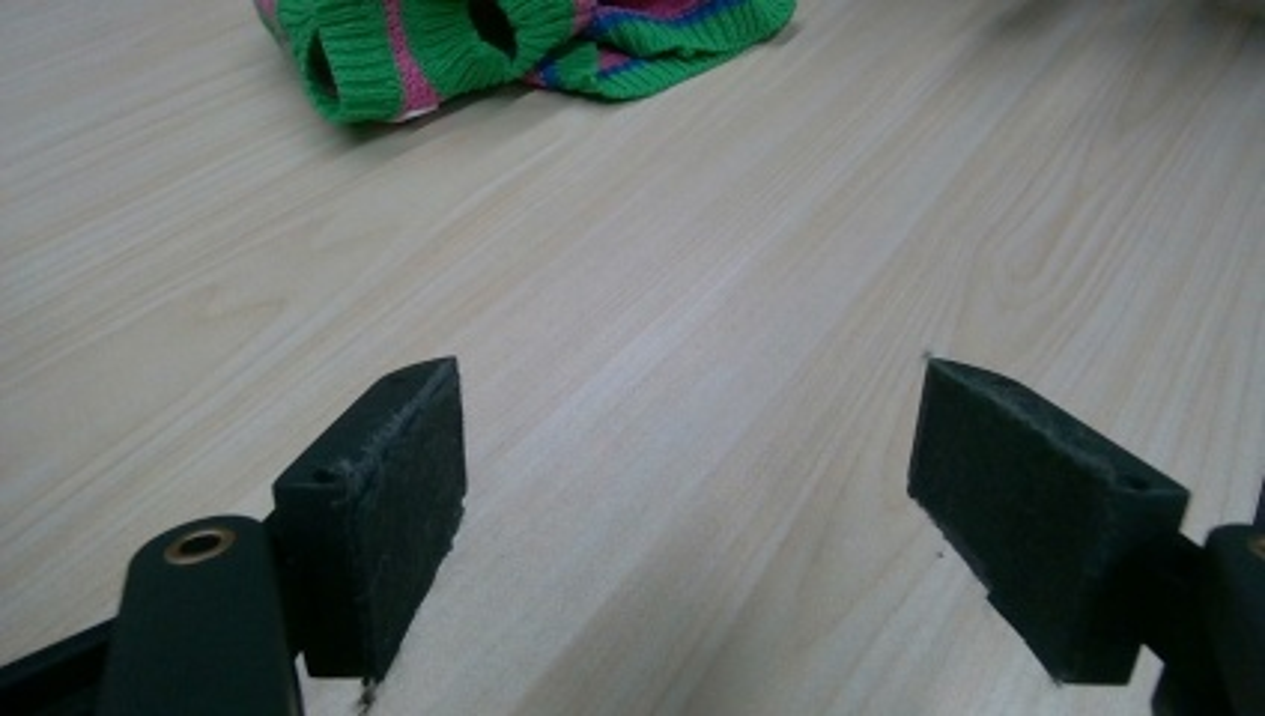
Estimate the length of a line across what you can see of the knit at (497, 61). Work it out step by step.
Real size ≈ 16.4 cm
Opposite edges: (296, 61), (723, 61)
Apparent size = 723 - 296 = 427 px
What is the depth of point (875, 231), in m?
0.21
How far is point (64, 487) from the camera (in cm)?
15.6
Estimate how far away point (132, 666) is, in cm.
4.9
